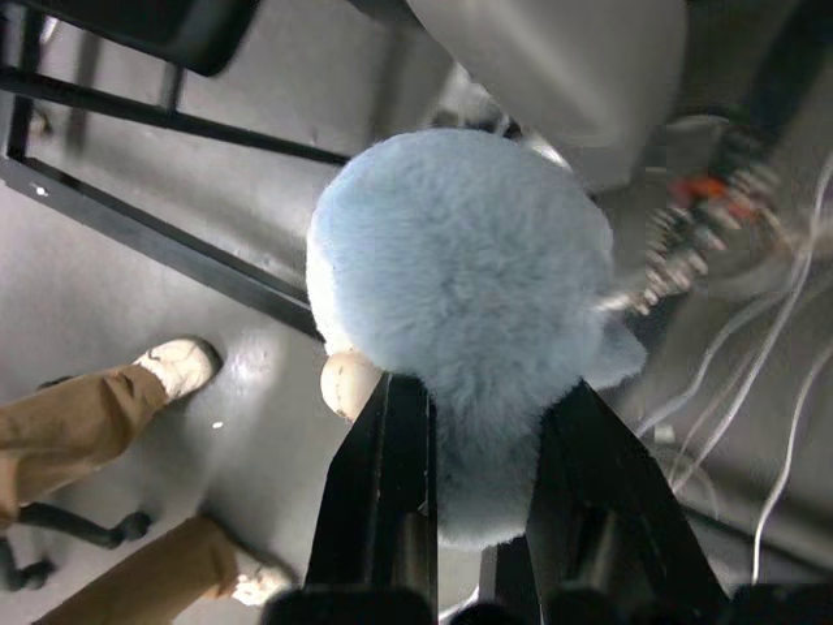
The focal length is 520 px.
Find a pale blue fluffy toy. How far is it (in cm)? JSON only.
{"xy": [461, 280], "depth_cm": 7.6}
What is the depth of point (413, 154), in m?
0.083
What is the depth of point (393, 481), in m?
0.065
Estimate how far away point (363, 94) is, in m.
0.761
